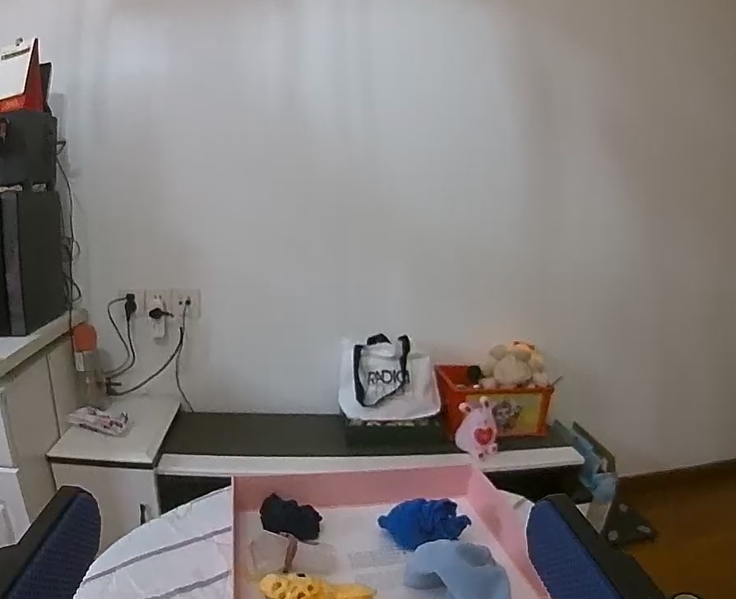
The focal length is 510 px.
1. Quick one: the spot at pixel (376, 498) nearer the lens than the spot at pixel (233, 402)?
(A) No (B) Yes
B
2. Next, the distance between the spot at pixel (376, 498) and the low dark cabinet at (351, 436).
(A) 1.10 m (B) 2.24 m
A
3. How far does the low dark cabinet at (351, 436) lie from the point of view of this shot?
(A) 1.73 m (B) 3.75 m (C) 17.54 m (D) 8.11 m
A
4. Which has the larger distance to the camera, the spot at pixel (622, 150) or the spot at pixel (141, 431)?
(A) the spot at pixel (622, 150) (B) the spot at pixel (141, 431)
A
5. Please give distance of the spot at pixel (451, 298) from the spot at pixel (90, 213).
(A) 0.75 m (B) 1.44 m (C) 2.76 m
B
